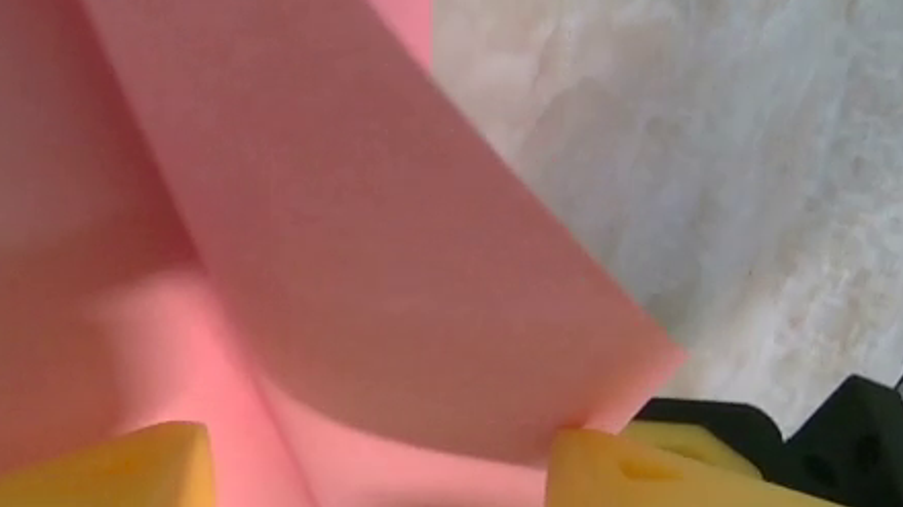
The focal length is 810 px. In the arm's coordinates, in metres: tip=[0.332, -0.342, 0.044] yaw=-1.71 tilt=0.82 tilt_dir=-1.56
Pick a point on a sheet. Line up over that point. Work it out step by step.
Sheet: at (40, 81)
Spot straight below the gripper: (293, 407)
Offset right in the image: about -0.022 m
Offset up in the image: about 0.045 m
Image right, in the arm's axes = (cos(yaw), sin(yaw)) = (cos(-1.71), sin(-1.71)) = (-0.139, -0.990)
Image up, in the arm's axes = (-sin(yaw), cos(yaw)) = (0.990, -0.139)
Move = offset right * image right + offset up * image up = -0.022 * (-0.139, -0.990) + 0.045 * (0.990, -0.139) = (0.048, 0.016) m
Target = tip + move = (0.332, -0.342) + (0.048, 0.016) = (0.380, -0.326) m
Distance to move = sqrt(0.048^2 + 0.016^2) = 0.051 m
Already lined up (within 0.02 m)? 0.051 >= 0.02, so no
